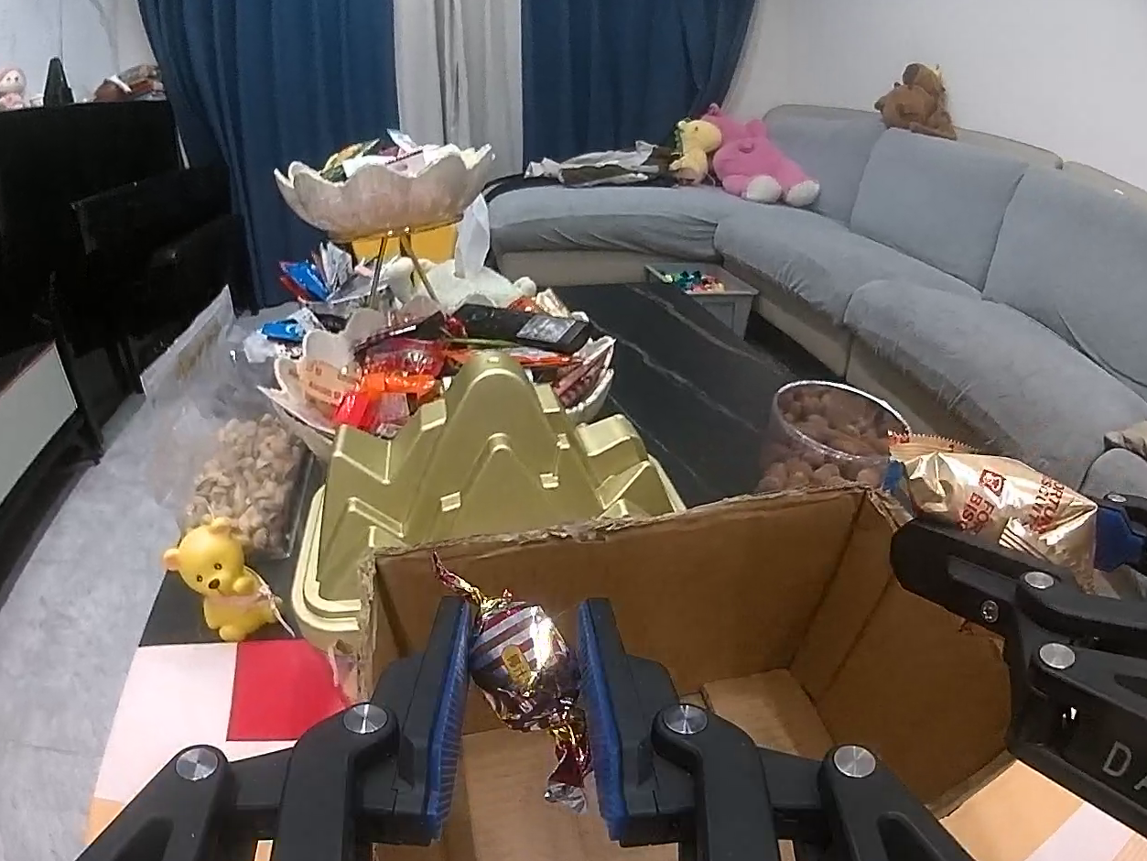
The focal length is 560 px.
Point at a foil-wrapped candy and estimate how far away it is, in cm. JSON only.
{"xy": [522, 664], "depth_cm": 10.9}
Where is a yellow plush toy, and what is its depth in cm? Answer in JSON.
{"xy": [207, 557], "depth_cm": 32.4}
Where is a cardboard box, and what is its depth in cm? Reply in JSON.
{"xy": [771, 606], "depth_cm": 26.5}
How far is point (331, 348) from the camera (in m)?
0.492
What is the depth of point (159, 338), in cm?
186.8
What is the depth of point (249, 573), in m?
0.349
